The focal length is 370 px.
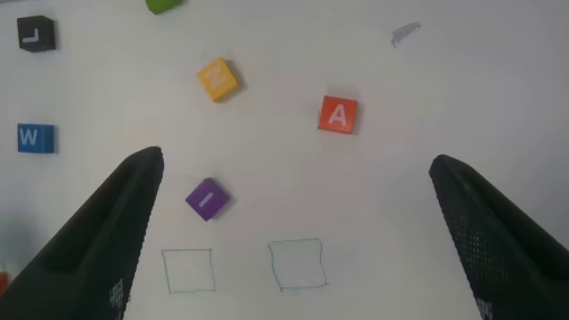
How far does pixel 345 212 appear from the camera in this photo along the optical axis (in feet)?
1.128

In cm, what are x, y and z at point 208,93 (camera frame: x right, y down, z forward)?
(-7.1, -6.1, 33.7)

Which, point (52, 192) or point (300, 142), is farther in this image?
point (52, 192)

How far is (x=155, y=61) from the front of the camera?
0.357 metres

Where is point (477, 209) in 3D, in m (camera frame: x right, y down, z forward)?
(0.052, 0.013, 0.100)

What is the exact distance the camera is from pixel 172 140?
0.358 m

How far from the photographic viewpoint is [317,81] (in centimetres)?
34.3

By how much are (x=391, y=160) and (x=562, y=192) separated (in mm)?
149

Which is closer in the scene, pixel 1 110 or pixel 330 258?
pixel 330 258

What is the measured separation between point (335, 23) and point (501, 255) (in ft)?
0.952

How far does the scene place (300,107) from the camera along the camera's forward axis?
0.345 metres

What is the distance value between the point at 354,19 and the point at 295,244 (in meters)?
0.214

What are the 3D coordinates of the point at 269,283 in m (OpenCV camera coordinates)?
(-0.015, 0.122, 0.352)

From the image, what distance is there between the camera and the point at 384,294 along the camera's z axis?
342 mm

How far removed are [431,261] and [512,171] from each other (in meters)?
0.106

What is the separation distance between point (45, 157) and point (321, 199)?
0.955 ft

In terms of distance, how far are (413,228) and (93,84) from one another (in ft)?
1.125

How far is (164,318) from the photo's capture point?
1.193ft

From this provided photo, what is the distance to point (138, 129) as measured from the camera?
0.361m

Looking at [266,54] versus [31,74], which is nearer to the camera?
[266,54]

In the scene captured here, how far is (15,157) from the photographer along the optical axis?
14.76 inches
